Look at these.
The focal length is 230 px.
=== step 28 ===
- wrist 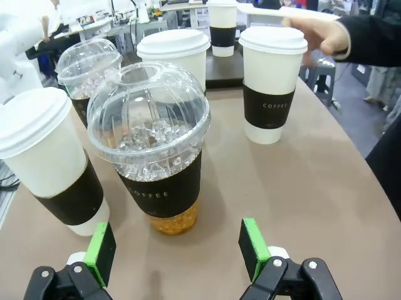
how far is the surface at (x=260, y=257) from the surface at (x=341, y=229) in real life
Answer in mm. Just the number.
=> 167
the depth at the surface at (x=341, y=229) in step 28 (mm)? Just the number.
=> 203
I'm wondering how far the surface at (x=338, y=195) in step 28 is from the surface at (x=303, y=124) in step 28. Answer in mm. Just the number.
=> 150
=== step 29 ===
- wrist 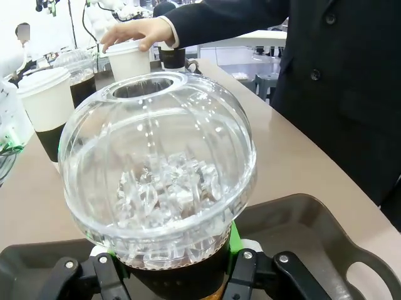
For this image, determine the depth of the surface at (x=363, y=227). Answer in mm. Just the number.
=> 189
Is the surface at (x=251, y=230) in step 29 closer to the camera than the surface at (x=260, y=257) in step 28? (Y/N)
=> N
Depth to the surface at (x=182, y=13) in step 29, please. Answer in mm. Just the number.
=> 386
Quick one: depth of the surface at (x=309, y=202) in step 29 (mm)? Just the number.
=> 222
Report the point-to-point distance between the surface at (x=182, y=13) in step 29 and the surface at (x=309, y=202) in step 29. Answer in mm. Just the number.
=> 398
